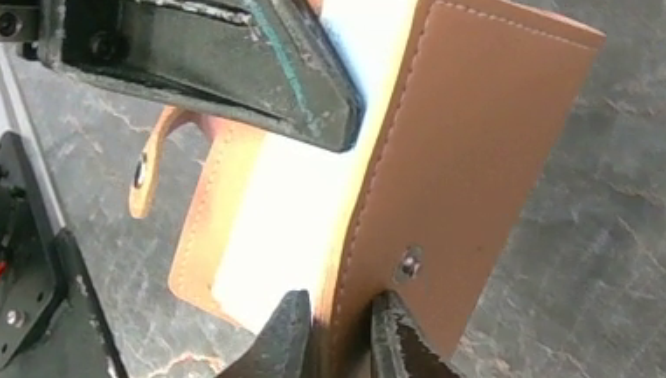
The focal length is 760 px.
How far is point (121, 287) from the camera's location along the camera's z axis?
396mm

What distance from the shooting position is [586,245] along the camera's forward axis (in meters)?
0.224

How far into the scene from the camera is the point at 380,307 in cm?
13.3

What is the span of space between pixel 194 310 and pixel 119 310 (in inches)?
2.51

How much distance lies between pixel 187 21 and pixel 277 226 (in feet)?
0.178

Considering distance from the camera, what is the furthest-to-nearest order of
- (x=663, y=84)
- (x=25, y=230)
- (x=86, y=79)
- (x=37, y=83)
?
1. (x=37, y=83)
2. (x=25, y=230)
3. (x=663, y=84)
4. (x=86, y=79)

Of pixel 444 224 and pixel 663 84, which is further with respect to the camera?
pixel 663 84

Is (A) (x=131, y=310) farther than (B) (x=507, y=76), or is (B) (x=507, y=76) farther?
(A) (x=131, y=310)

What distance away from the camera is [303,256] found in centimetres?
18.0

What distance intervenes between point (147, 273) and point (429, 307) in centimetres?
25.3

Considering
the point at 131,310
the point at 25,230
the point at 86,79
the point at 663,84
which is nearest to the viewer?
the point at 86,79

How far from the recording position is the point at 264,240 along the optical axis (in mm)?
188

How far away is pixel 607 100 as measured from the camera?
0.237 m

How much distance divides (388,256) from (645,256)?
0.105 m

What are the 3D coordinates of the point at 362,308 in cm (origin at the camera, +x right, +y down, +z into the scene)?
(0.6, 2.2, 13.8)

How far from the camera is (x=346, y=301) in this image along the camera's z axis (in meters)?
0.134

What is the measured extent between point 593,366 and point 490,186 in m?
0.085

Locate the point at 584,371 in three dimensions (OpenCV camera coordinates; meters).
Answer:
(0.071, 0.052, 0.210)

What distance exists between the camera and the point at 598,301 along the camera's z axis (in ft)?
0.705

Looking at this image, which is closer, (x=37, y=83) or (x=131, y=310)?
(x=131, y=310)

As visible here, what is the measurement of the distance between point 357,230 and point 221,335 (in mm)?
210

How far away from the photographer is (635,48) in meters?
0.238

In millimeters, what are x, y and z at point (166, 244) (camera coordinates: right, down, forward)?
(-83, 28, 382)
